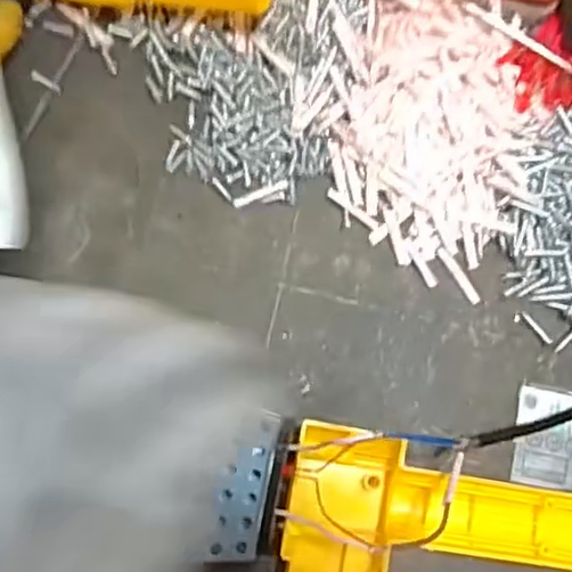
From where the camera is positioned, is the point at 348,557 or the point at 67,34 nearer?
the point at 348,557

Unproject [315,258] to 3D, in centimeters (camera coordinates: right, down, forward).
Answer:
(1.6, -1.4, 37.3)

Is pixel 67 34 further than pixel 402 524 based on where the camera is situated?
Yes

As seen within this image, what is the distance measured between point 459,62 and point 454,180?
5.9 cm

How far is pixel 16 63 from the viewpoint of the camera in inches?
14.80

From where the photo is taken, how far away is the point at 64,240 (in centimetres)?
36.5

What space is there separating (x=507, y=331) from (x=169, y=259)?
0.173m

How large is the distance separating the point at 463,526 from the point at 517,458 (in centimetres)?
4.7

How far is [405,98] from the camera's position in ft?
1.218

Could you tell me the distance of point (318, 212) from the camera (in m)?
0.375

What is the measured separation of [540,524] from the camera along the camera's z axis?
1.095 ft

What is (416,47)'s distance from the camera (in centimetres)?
36.9

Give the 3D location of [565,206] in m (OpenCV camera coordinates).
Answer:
(0.145, -0.041, 0.370)

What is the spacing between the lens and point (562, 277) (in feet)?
1.211

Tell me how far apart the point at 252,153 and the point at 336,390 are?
125 mm

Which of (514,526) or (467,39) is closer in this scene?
(514,526)

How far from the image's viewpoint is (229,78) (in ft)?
1.251

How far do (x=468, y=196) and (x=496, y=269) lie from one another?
0.131 ft

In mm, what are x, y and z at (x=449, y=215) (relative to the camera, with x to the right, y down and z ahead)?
(84, -36, 372)

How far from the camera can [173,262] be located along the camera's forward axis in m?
0.370

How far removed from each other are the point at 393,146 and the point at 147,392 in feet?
0.747
